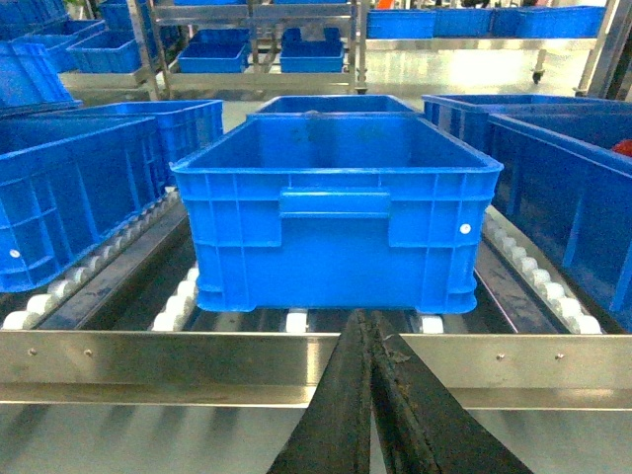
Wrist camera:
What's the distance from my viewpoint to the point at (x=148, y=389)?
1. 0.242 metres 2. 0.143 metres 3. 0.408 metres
3.
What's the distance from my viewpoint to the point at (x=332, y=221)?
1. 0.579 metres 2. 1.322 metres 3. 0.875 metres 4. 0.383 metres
4.
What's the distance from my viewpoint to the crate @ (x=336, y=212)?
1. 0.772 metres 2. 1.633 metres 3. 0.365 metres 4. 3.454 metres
3.
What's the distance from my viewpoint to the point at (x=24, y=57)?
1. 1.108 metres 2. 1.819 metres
1.
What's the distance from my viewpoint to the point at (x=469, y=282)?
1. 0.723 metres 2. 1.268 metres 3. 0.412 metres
3.
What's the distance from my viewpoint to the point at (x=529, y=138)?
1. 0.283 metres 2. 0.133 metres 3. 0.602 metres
3.
